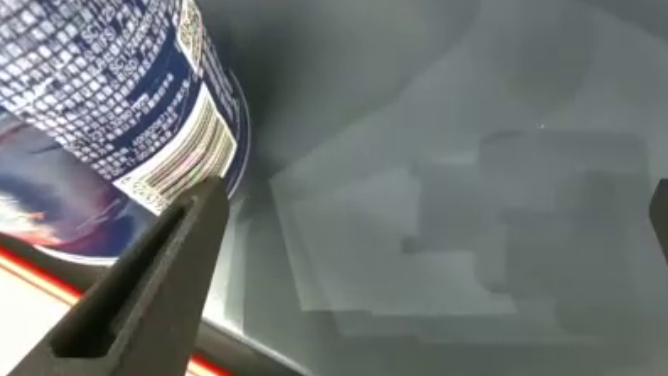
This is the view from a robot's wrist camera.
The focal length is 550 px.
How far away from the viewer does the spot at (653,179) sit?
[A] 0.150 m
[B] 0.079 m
A
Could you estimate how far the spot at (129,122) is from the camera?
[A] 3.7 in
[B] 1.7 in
A
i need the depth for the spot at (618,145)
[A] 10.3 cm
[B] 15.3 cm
B
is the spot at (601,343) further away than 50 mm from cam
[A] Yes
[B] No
A
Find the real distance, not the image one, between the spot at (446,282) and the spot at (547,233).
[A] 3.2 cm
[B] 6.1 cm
A
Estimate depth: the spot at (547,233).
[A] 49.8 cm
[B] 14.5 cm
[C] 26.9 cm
B
